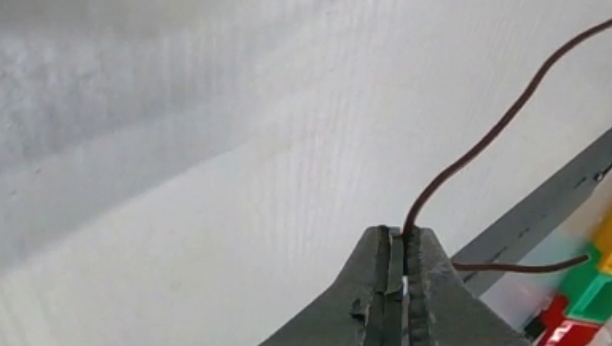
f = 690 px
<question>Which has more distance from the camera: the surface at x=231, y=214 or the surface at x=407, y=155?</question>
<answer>the surface at x=407, y=155</answer>
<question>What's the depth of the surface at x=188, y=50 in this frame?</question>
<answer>approx. 140 mm</answer>
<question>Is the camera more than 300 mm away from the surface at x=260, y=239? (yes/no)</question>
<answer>no</answer>
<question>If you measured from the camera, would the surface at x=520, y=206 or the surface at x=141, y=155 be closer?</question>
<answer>the surface at x=141, y=155</answer>
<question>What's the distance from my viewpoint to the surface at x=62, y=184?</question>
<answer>approx. 141 mm</answer>
